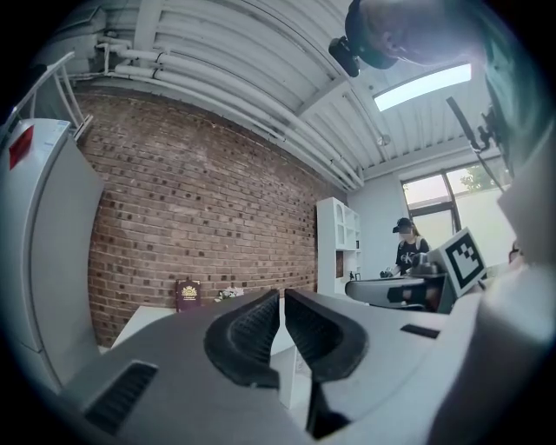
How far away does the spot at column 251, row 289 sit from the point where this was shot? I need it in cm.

106.2cm

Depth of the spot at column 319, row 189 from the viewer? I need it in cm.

200.5cm

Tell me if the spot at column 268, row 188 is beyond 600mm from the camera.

yes

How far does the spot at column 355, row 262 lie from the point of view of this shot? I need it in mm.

1775mm

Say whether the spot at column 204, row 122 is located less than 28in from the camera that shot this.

no

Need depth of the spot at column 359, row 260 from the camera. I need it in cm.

199.5cm

